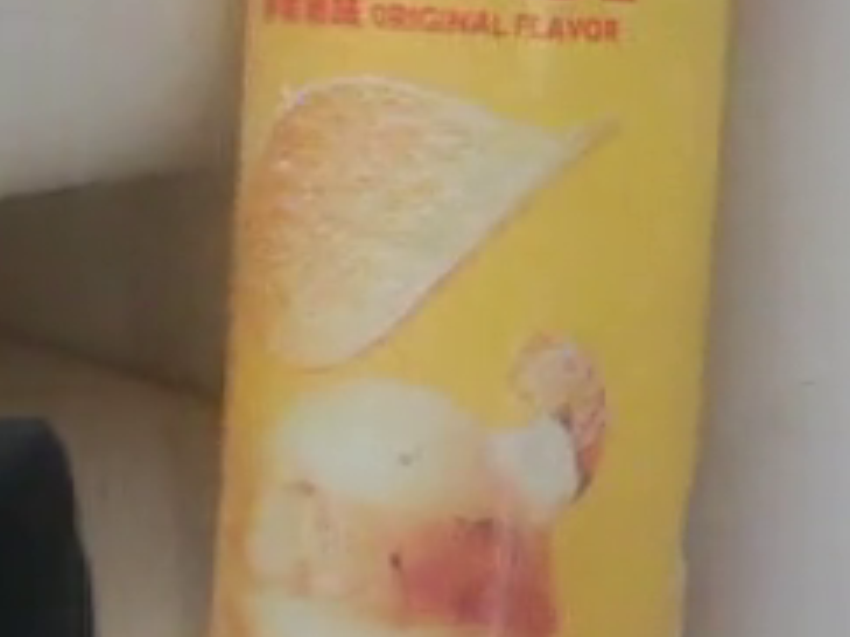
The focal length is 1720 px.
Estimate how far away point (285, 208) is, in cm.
20.2
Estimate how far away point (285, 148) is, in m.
0.203
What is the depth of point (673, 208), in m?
0.204
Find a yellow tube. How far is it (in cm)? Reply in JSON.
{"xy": [484, 208], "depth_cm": 19.4}
